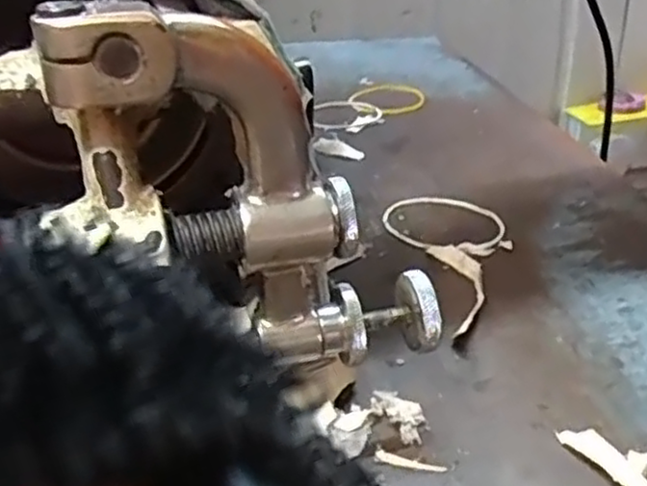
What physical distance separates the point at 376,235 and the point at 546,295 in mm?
85

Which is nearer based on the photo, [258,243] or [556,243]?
[258,243]

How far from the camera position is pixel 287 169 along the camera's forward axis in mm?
183

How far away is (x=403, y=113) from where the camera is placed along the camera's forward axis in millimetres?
480

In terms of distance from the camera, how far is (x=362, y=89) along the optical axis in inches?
20.36

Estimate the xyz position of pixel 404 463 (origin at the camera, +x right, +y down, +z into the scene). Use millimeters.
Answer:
(24, 64, 211)

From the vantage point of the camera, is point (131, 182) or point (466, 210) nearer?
point (131, 182)

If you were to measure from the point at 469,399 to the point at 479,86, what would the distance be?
13.11 inches

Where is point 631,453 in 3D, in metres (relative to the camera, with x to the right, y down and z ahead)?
(0.088, 0.060, 0.208)

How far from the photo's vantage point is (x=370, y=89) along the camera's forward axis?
0.519 m

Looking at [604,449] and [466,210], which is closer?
[604,449]

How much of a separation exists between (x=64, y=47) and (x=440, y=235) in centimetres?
21.2

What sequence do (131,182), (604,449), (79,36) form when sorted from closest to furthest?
1. (79,36)
2. (131,182)
3. (604,449)

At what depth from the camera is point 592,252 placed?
0.315 m

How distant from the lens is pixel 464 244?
0.320 metres

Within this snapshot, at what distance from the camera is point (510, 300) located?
0.286 metres

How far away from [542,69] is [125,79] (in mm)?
844

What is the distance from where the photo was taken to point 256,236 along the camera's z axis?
18.9cm

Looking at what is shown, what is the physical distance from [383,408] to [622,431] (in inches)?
2.83

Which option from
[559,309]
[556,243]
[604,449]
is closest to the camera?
[604,449]

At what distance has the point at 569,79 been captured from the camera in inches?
36.59

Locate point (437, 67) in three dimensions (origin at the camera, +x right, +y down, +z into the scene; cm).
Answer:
(8.9, -13.6, 56.8)

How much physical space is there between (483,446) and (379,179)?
0.200 m
